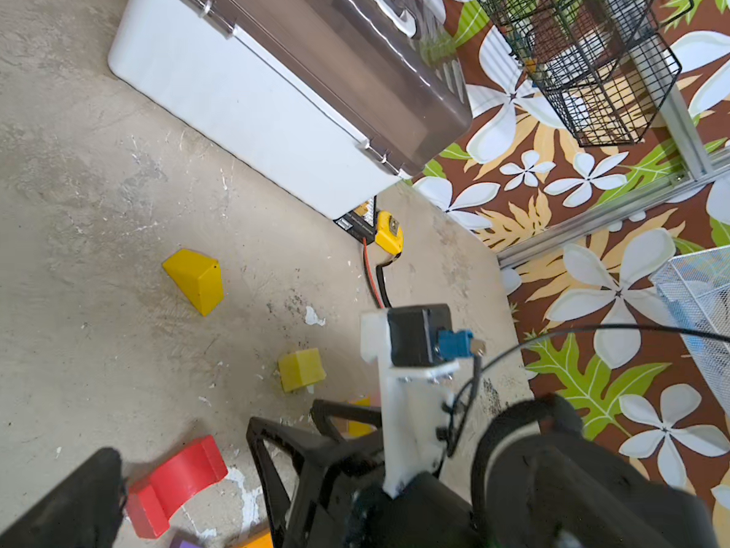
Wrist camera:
Query: In this photo, which edge of the yellow block at <191, 268> faces toward the yellow cube at <302, 371>: left or right? Format: JSON
Result: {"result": "right"}
Query: Which side of the yellow block at <191, 268>, right or left, should a spoon go if it must sit between the yellow block at <191, 268> and the yellow cube at <302, 371> in the picture? Format: JSON
Result: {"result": "right"}
Query: Counting pixel rows from the top of the image, which of the yellow cube at <302, 371> or the yellow block at <191, 268> has the higher row index? Format: JSON
Result: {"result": "the yellow cube"}
